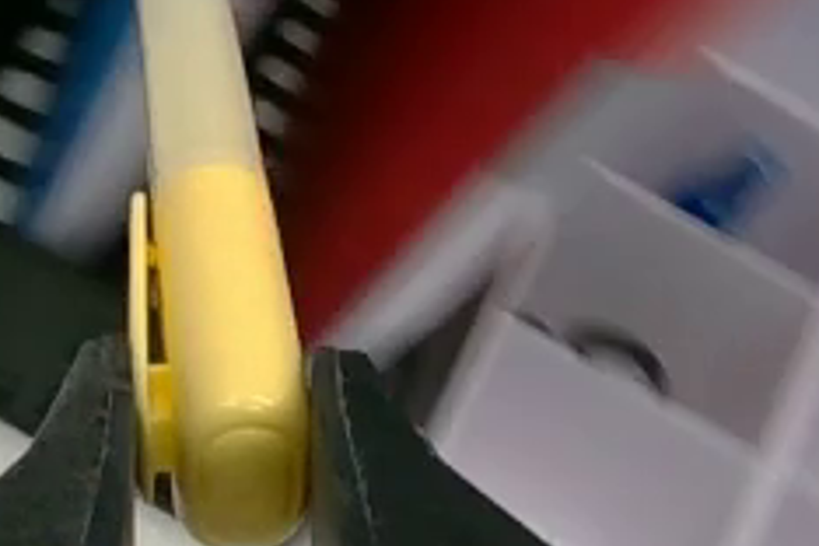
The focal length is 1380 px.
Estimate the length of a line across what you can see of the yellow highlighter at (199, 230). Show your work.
Physical size ≈ 1.8 cm
Opposite edges: (129, 236), (276, 224)
Size in the image = √((276 - 129)² + (236 - 224)²) = 147 px
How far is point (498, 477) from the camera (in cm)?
40.7
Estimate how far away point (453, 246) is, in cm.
31.0
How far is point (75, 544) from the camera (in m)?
0.095
